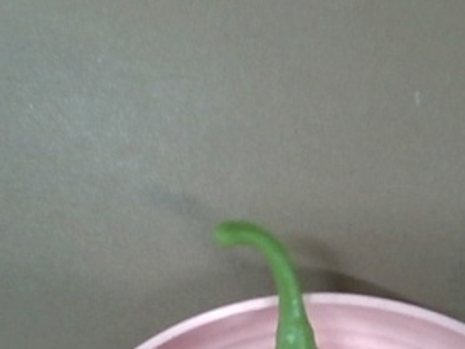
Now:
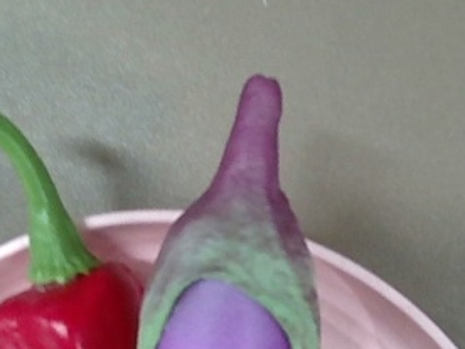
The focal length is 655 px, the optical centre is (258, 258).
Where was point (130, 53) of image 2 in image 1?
[294, 143]
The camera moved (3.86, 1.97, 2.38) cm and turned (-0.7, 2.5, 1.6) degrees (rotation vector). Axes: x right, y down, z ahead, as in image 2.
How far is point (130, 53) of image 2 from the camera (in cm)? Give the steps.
In image 1: (294, 143)
Lens distortion: small
With the camera's turn undone = (294, 143) rotated by (0.7, -2.5, -1.6) degrees = (262, 134)
Parallax in x = 262 − 130 = 132 px
Pixels from centre = 262 − 258 = 4 px
Depth = (focal length × move right − pixels from centre × move ahead) ÷ parallax = (655 × 3.86 − 4 × 2.38) ÷ 132 = (2528.3 − 9.52) ÷ 132 = 2518.78 ÷ 132 = 19.1 cm
